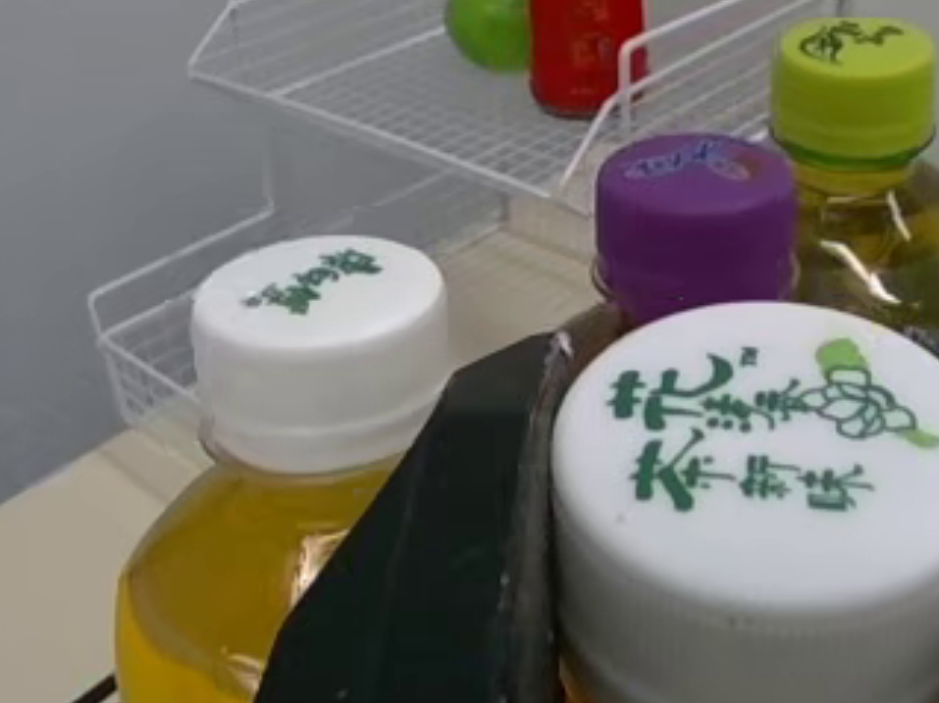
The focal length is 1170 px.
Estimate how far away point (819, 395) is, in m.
0.08
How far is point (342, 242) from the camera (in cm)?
14.5
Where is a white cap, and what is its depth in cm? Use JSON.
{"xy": [775, 475], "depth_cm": 7.4}
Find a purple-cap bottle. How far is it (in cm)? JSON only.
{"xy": [699, 210], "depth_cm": 14.8}
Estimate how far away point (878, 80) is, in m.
0.20
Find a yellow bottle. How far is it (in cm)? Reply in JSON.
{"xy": [893, 236], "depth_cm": 21.4}
